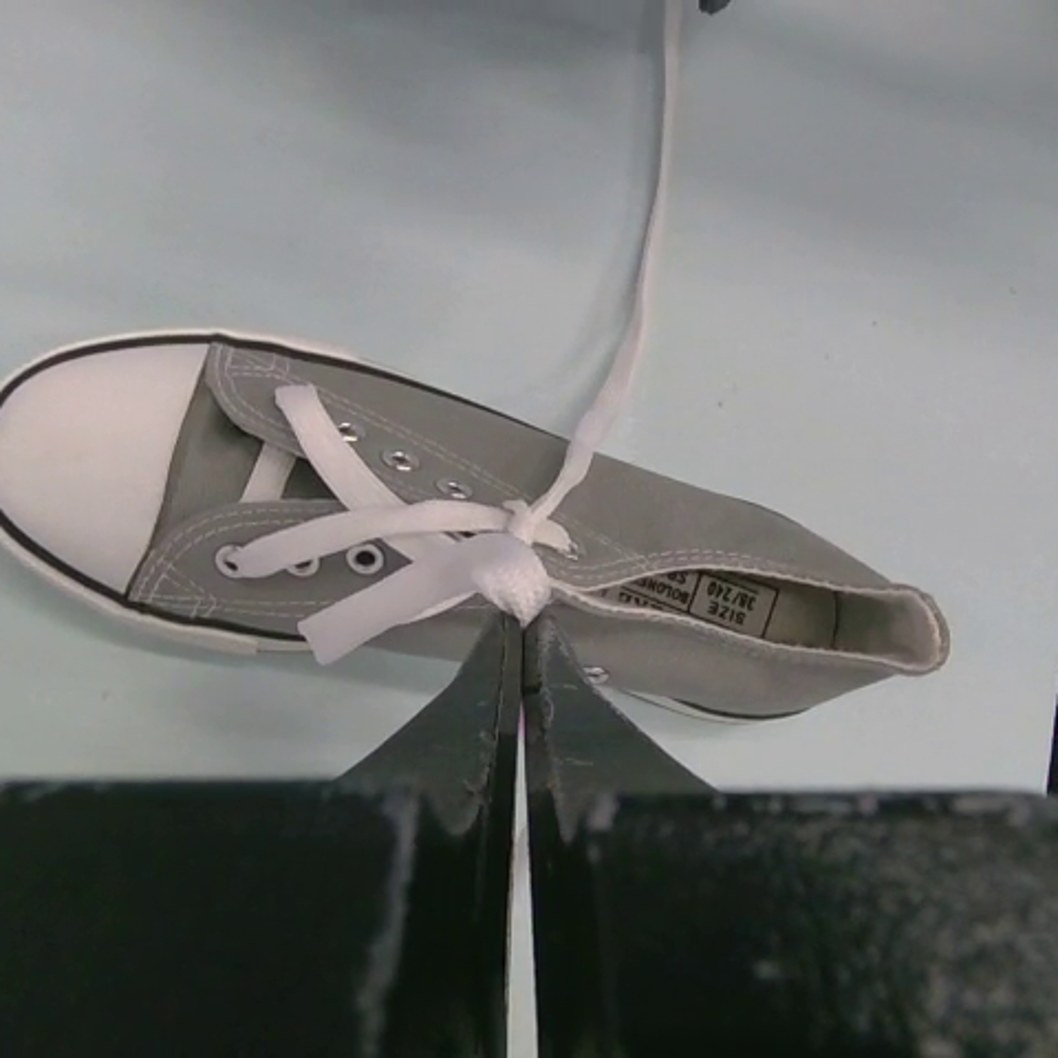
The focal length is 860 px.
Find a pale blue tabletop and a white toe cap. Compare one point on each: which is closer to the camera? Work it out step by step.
Pale blue tabletop: pixel (263, 179), depth ≈ 28.1 cm
White toe cap: pixel (73, 452), depth ≈ 22.2 cm
Comparison: 22.2 < 28.1
Answer: white toe cap
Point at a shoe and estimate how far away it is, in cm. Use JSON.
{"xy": [702, 532], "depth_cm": 23.2}
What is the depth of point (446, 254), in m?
0.286
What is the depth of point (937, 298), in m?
0.311
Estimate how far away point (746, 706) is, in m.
0.242
